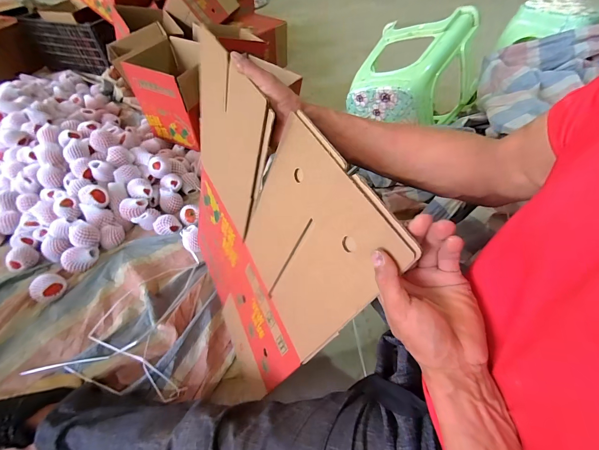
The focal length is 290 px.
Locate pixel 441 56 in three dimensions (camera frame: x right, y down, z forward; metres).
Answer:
(0.497, -0.589, 1.020)

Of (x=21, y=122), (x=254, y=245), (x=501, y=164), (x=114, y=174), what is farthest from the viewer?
(x=21, y=122)

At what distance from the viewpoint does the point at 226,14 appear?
5.664ft

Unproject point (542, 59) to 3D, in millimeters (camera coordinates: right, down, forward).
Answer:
(944, -642, 1129)

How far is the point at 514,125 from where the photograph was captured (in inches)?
33.83

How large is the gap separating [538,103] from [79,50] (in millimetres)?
2368

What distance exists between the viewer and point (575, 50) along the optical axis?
42.80 inches

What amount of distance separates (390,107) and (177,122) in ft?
2.632

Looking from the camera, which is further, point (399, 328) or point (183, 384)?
point (183, 384)

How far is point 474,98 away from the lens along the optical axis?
1.313m

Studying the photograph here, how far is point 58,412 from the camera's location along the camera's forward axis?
0.561m

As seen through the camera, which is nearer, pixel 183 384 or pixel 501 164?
pixel 501 164

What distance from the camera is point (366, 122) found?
0.390 meters

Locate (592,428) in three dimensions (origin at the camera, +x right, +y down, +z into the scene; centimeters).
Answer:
(17.2, 12.0, 17.1)

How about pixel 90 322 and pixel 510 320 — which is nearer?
pixel 510 320

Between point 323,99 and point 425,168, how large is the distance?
1535 millimetres

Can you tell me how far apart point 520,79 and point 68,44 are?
2.387 m

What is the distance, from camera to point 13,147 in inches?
43.57

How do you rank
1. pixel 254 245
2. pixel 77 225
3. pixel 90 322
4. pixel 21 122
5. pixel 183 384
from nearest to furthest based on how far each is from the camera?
pixel 254 245 < pixel 183 384 < pixel 90 322 < pixel 77 225 < pixel 21 122

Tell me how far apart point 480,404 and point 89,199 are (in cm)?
108.1

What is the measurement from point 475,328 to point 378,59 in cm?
123.4

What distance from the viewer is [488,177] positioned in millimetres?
352

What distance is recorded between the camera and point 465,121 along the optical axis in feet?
3.460
